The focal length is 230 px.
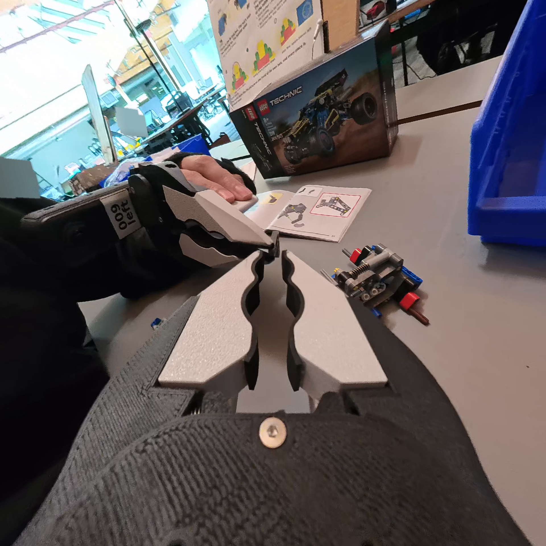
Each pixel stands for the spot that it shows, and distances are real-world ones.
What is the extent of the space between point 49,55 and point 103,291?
20.252ft

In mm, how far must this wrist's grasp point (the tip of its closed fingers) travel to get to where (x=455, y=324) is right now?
145

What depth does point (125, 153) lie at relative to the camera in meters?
4.02

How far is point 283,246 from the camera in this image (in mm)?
326

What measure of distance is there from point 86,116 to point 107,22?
5.200 feet

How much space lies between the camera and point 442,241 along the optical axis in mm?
217

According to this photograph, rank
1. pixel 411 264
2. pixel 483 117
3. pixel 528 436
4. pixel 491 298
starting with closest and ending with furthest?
pixel 528 436, pixel 483 117, pixel 491 298, pixel 411 264

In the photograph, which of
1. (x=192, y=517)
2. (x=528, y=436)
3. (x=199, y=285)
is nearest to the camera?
(x=192, y=517)

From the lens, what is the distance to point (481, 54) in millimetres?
1461

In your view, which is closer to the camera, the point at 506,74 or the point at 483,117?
the point at 483,117

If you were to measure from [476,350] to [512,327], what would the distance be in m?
0.03

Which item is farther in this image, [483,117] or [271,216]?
[271,216]

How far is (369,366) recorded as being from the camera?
2.65 inches

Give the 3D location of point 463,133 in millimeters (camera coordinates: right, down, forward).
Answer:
(253, -185, 305)

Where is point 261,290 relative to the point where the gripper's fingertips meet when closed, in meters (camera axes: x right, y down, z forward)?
(-0.014, 0.037, 0.134)

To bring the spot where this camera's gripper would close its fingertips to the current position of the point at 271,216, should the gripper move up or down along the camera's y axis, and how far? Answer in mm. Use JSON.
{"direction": "up", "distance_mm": 80}

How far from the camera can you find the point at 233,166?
0.804ft

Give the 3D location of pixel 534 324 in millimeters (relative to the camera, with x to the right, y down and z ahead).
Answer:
(170, 33, 149)

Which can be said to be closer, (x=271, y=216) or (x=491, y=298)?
(x=491, y=298)

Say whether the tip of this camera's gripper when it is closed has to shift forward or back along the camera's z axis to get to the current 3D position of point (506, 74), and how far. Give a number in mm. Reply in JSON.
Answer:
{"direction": "forward", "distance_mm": 23}

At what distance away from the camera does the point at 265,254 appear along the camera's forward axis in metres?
0.15

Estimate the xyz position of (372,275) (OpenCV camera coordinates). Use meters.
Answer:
(0.078, 0.002, 0.178)

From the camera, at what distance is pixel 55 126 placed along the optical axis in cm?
421.8

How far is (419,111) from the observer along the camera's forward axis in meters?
0.40

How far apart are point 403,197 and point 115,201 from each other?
31.1 centimetres

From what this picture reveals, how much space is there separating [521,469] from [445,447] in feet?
0.41

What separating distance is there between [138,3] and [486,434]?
655.3 centimetres
